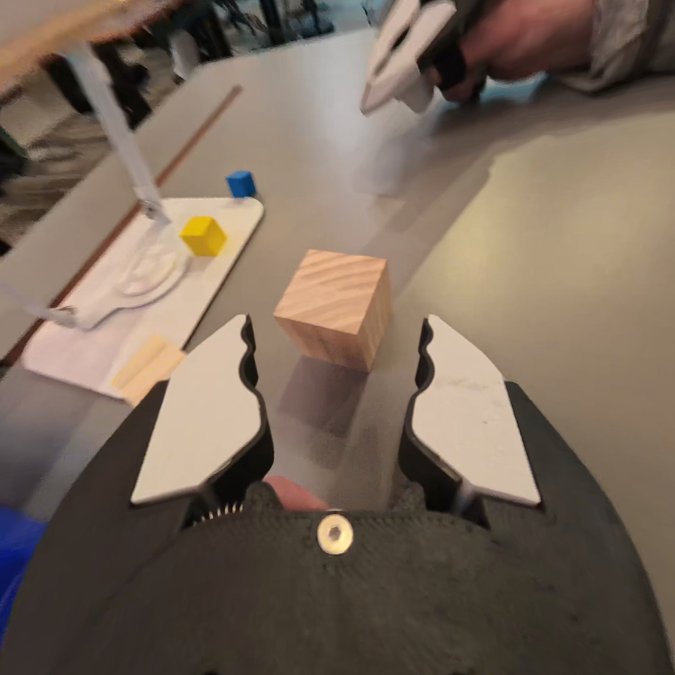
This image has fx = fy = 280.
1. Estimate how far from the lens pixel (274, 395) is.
7.4 inches
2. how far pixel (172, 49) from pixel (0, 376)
142.8 inches
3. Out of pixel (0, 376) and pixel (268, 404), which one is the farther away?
pixel (0, 376)
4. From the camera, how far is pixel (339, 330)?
5.6 inches
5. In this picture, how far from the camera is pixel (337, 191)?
11.2 inches
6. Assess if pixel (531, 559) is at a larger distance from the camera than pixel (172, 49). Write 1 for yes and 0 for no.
0
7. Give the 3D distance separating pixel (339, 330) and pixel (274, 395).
3.0 inches
